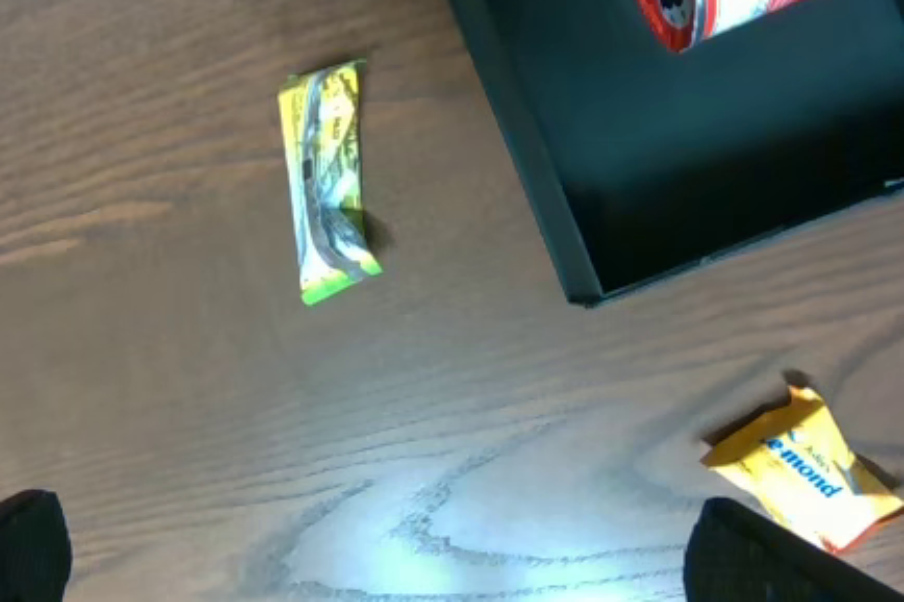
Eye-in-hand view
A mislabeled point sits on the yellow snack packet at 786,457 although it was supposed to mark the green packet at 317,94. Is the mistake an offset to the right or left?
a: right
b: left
a
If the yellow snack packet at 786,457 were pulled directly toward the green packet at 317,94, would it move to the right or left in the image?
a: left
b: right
a
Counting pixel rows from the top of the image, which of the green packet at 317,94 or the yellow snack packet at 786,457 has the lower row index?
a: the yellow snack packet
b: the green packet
b
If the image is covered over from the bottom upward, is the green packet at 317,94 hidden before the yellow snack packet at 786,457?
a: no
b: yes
a
